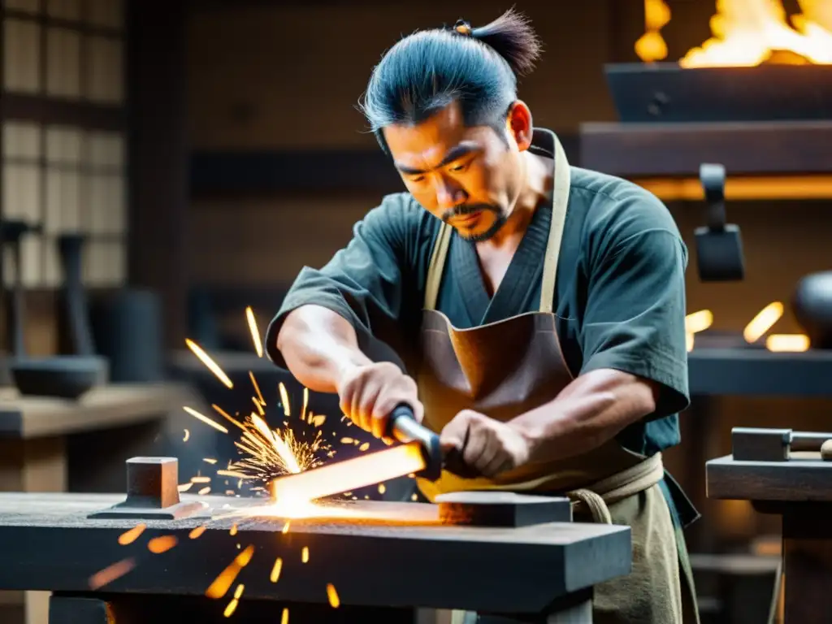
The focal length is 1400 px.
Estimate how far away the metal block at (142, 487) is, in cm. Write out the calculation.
Endpoints: (92, 513), (195, 512)
Real span ≈ 21.2 cm
Span in the image = √((195 − 92)² + (513 − 512)²) = 103 px
Depth = focal length × real span / span in the image = 1400 × 21.2 / 103 = 288.2 cm
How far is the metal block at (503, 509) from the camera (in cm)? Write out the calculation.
Endpoints: (437, 509), (571, 509)
Real span ≈ 25.5 cm
Span in the image = 571 − 437 = 134 px
Depth = focal length × real span / span in the image = 1400 × 25.5 / 134 = 266.4 cm
